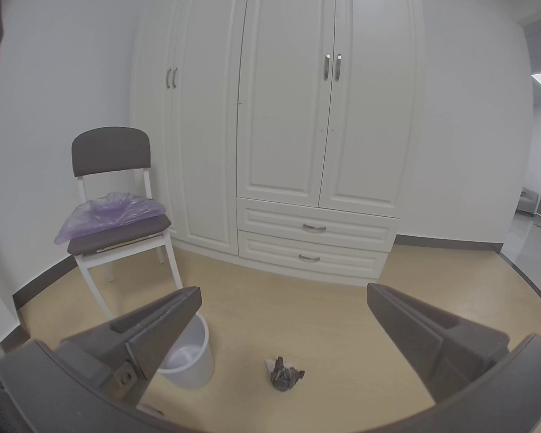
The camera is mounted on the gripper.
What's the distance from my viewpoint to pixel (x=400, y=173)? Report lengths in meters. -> Maybe 0.641 meters.
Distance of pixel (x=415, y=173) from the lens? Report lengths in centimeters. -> Roughly 106.1 centimeters from the viewpoint.
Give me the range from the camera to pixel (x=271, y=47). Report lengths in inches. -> I'd estimate 22.3 inches.
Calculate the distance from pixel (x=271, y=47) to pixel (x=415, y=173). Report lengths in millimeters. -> Roughly 1245 millimeters.
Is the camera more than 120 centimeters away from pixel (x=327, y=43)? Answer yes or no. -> No.
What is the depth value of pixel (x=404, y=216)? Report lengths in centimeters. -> 121.1 centimeters or so.
